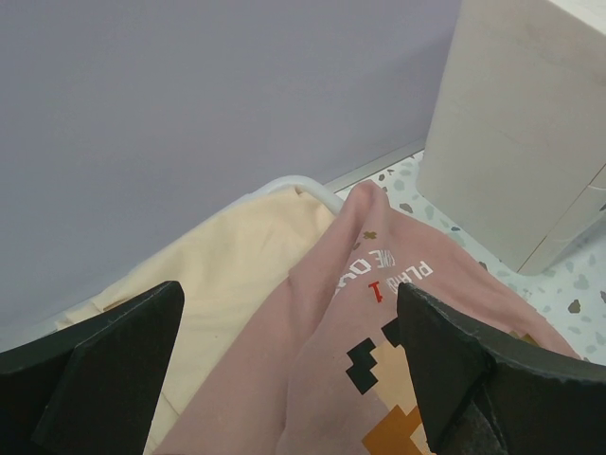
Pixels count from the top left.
Q: Please report the distance between the lens and the point at (x=90, y=127). Tell me briefly.
A: 31.4 cm or so.
Q: The point at (x=90, y=250) or the point at (x=103, y=347): which one is farther away from the camera? Answer in a sentence.
A: The point at (x=90, y=250) is deeper.
Q: Please estimate how far the point at (x=380, y=409) lies from the point at (x=103, y=347). Tell me briefly.
A: 13.9 cm
Q: For this photo, is the point at (x=407, y=393) or the point at (x=507, y=104) closer to the camera? Answer in a sentence.
A: The point at (x=407, y=393) is closest.
Q: distance from camera to the point at (x=231, y=122)? Answer in a sentence.
A: I'd estimate 38.6 cm.
